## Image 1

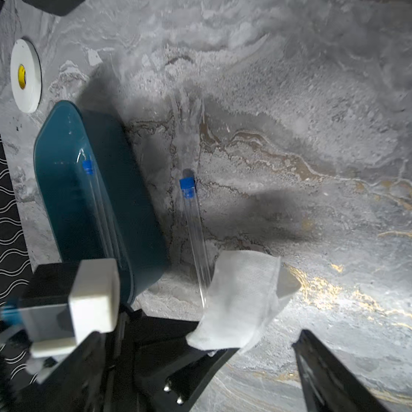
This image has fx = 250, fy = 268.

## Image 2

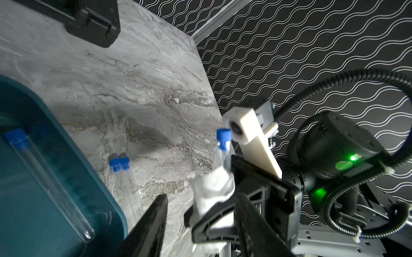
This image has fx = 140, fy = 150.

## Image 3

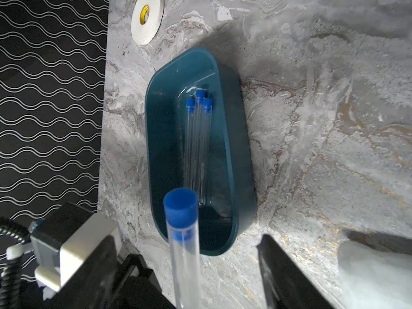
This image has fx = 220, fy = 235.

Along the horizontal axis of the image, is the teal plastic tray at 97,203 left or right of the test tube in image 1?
left
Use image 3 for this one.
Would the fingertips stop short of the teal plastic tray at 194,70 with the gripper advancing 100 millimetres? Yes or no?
Yes.
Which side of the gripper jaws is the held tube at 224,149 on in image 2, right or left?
right
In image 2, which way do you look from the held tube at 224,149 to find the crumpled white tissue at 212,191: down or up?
down
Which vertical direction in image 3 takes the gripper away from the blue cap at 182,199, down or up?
down
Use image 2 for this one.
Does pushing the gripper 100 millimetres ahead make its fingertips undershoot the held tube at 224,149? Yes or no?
No.
